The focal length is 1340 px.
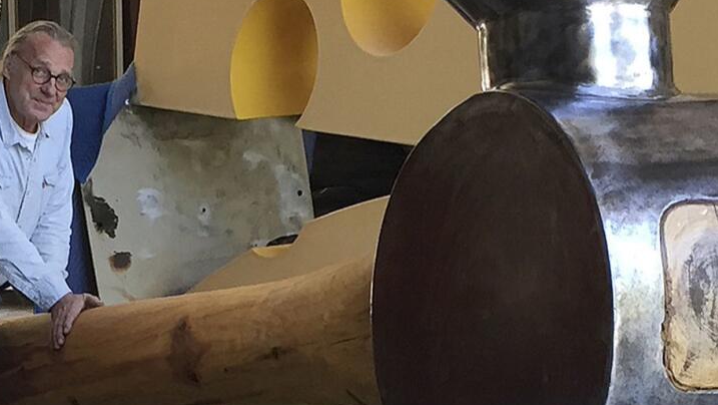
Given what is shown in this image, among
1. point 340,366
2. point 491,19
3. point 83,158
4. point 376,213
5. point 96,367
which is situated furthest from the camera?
point 83,158

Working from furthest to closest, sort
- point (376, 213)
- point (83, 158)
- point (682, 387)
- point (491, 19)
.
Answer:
point (83, 158), point (376, 213), point (491, 19), point (682, 387)

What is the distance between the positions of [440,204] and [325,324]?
1.24 metres

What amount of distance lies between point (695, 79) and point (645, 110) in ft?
4.81

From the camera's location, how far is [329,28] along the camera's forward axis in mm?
3248

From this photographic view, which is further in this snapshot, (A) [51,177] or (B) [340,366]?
(A) [51,177]

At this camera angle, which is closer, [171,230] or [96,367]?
[96,367]

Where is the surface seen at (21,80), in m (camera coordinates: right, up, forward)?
(-0.73, 0.26, 2.86)

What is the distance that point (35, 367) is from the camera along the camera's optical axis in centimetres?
293

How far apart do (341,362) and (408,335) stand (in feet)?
3.89

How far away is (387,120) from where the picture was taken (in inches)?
119

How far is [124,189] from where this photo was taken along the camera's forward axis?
458 cm

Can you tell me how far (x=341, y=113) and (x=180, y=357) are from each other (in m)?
0.82

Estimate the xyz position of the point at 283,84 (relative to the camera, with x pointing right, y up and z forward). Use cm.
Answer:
(-21, 33, 377)

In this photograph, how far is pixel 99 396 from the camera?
9.24 feet

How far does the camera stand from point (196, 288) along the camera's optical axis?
4443mm

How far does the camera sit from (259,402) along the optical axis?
2.56m

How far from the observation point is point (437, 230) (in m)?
0.91

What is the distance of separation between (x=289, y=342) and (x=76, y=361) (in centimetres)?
78

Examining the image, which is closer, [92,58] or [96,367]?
[96,367]

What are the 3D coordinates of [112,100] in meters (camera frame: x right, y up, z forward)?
(-0.78, 0.32, 4.23)

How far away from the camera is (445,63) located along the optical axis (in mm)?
2836

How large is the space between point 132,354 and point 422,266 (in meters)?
1.89
